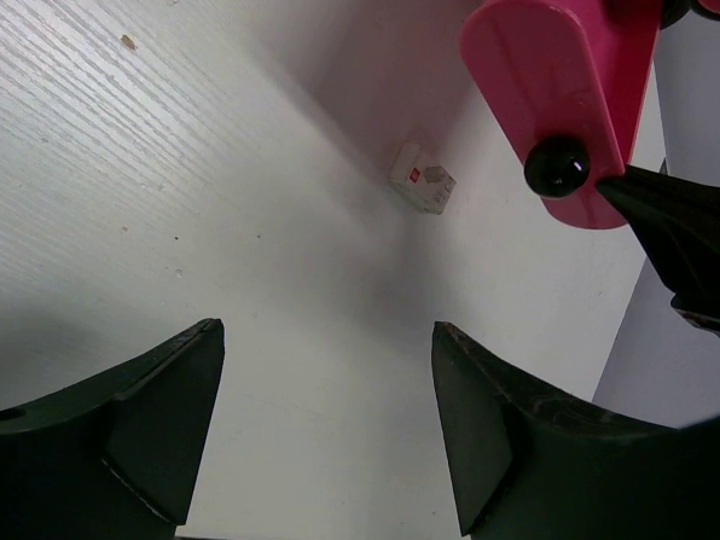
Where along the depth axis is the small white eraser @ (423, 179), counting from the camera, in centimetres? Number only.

33.4

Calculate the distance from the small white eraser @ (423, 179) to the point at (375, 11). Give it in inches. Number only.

4.3

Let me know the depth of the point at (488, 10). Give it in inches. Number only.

7.3

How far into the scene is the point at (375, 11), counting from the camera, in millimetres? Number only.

291

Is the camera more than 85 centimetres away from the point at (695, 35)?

no

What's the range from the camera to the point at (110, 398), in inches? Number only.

3.2

